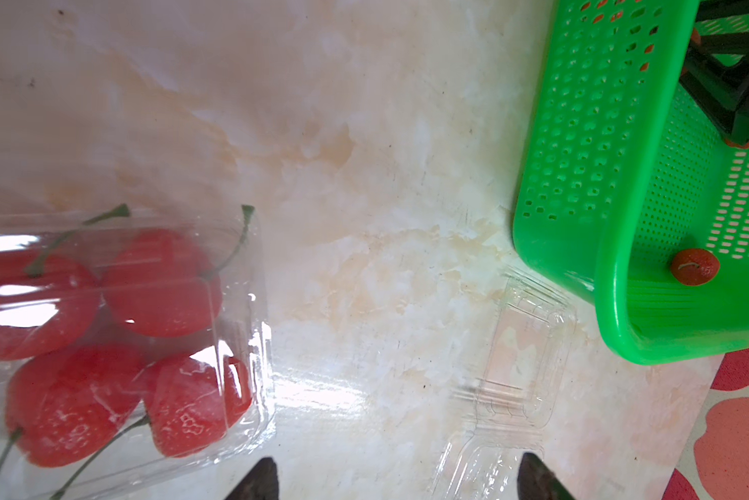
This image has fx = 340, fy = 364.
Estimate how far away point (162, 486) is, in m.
0.172
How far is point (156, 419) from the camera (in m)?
0.132
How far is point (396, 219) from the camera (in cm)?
20.3
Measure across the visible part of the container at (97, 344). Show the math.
Actual size ≈ 12.2 cm
Opposite edges: (76, 214), (101, 498)
Apparent size = √((101 - 76)² + (498 - 214)²) = 285 px
